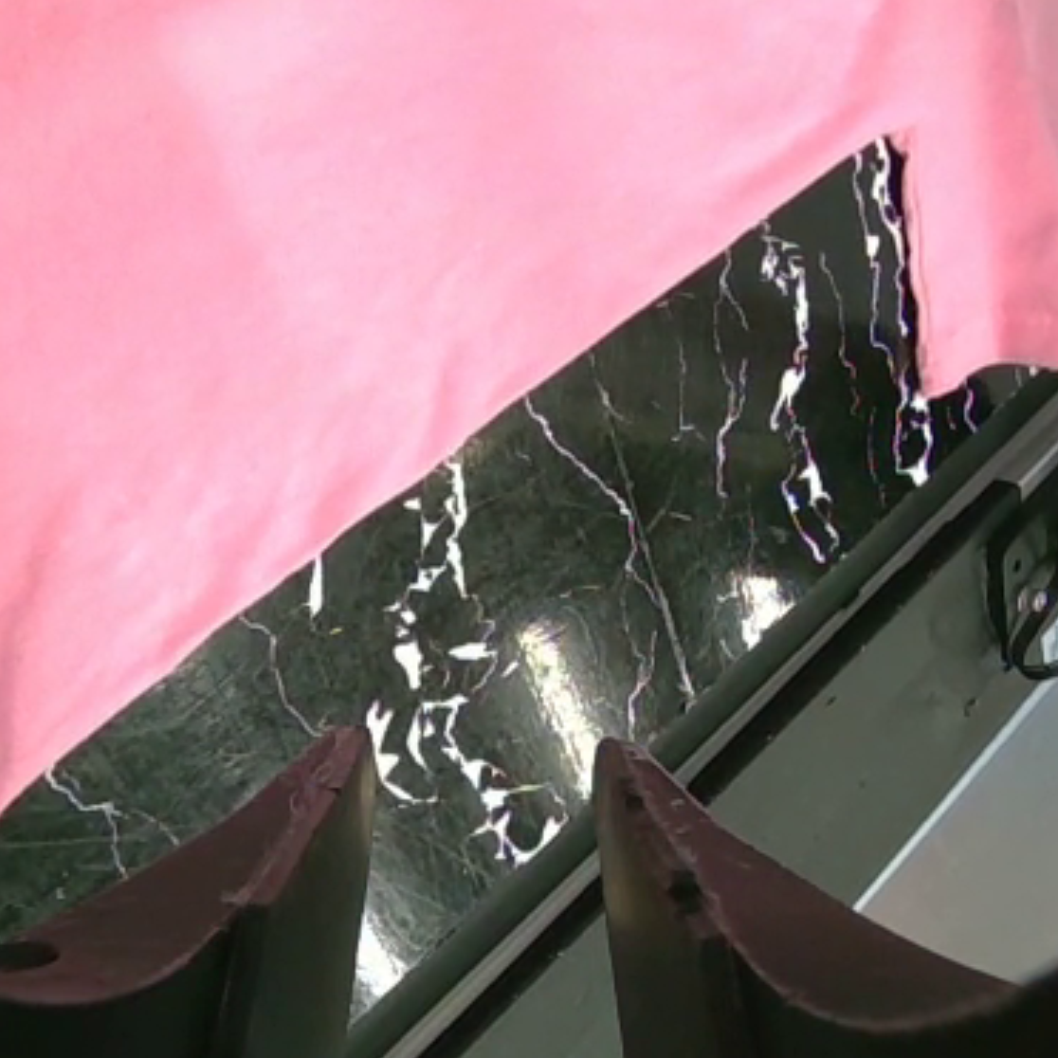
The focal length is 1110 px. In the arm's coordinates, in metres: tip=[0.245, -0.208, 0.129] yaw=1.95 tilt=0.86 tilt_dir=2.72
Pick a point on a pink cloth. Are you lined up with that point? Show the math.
Pink cloth: at (46, 271)
Going straight down, the gripper lands at: (135, 574)
Error right in the image ≈ -0.013 m
Error up in the image ≈ 0.061 m
Image right, in the arm's axes = (cos(yaw), sin(yaw)) = (cos(1.95), sin(1.95)) = (-0.370, 0.929)
Image up, in the arm's axes = (-sin(yaw), cos(yaw)) = (-0.929, -0.370)
Move = error right × image right + error up × image up = -0.013 × (-0.370, 0.929) + 0.061 × (-0.929, -0.370) = (-0.052, -0.035) m
Target = tip + move = (0.245, -0.208) + (-0.052, -0.035) = (0.193, -0.243) m
Distance to move = √((-0.052)² + (-0.035)²) = 0.063 m
Lined up (within 0.02 m)? 0.063 ≥ 0.02, so no
